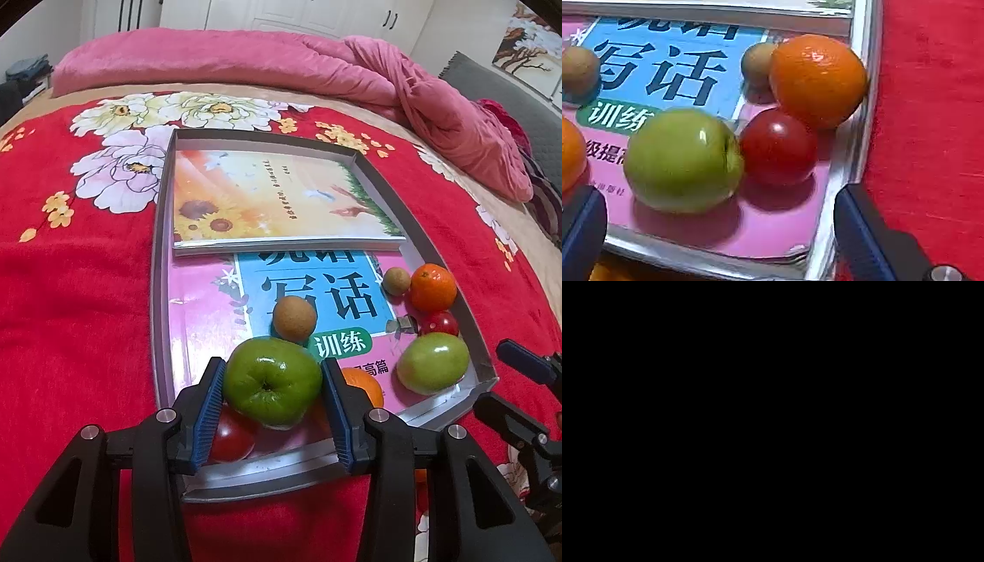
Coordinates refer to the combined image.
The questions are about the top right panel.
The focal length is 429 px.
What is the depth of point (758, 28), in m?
0.25
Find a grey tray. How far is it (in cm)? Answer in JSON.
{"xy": [871, 37], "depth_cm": 19.7}
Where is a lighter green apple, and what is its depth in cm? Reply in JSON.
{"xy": [683, 159], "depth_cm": 14.2}
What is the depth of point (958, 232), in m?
0.14
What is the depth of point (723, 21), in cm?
25.3
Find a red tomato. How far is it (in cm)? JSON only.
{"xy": [775, 145], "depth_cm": 15.9}
